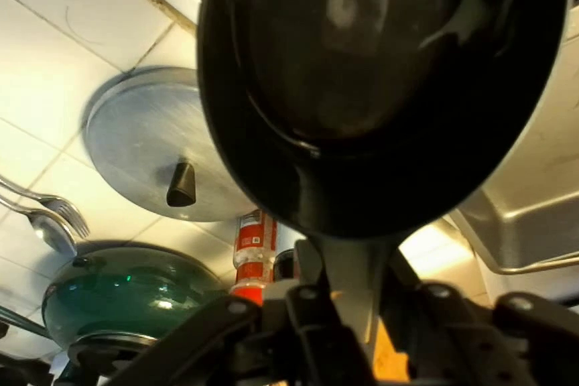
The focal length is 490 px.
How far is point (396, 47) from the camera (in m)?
0.157
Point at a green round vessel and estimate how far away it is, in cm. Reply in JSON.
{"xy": [124, 294], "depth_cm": 50.4}
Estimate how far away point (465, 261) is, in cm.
53.0
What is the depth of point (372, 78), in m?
0.162
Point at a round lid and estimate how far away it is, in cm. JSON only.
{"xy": [147, 140], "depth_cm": 37.3}
